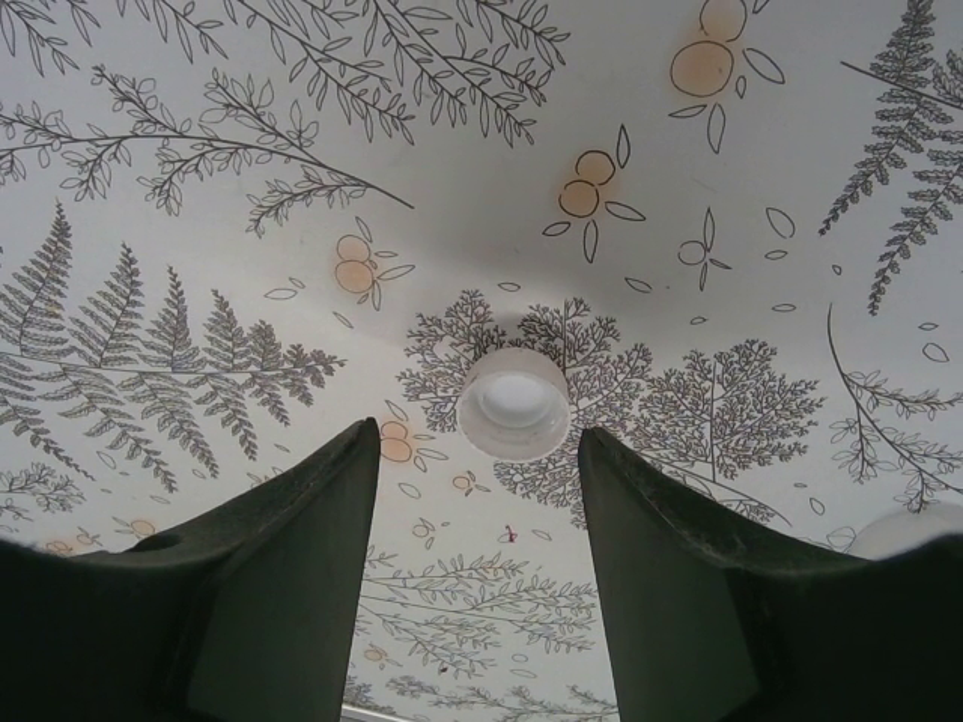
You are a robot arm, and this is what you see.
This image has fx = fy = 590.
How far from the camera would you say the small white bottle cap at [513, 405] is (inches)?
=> I'd estimate 7in.
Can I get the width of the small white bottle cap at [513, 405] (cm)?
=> Looks like 3cm.
